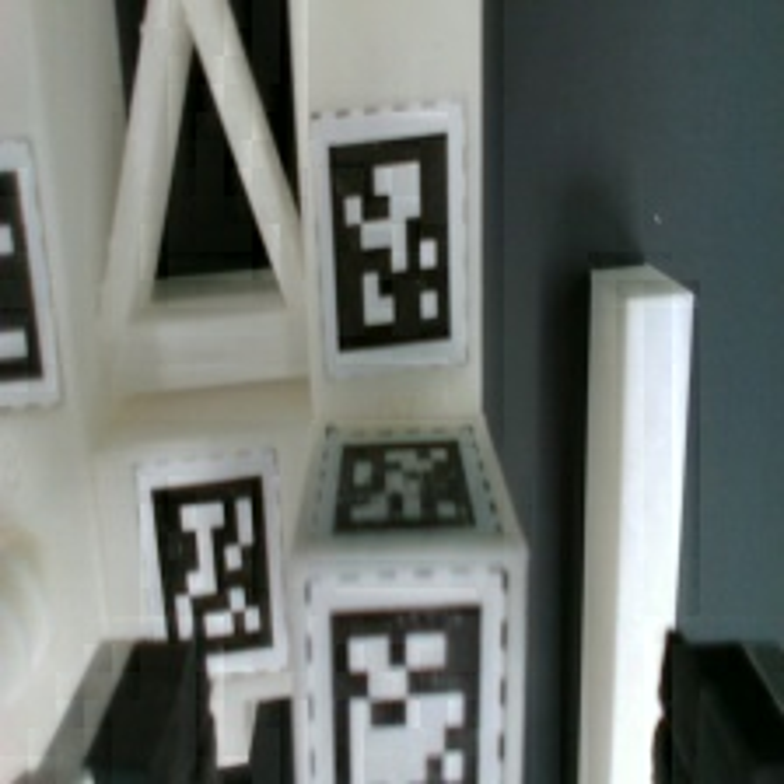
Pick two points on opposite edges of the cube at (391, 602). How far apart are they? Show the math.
Actual size ≈ 3.2 cm
Edges: (292, 602), (523, 602)
Size in the image = 523 - 292 = 231 px
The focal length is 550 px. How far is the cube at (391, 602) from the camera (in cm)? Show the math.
Distance = focal length * actual size / size in the image = 550 * 3.2 / 231 = 7.6 cm
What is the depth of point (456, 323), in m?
0.101
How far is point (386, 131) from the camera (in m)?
0.096
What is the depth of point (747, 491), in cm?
21.5
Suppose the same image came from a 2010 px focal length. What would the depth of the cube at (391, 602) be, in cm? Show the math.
Distance = focal length * actual size / size in the image = 2010 * 3.2 / 231 = 27.8 cm
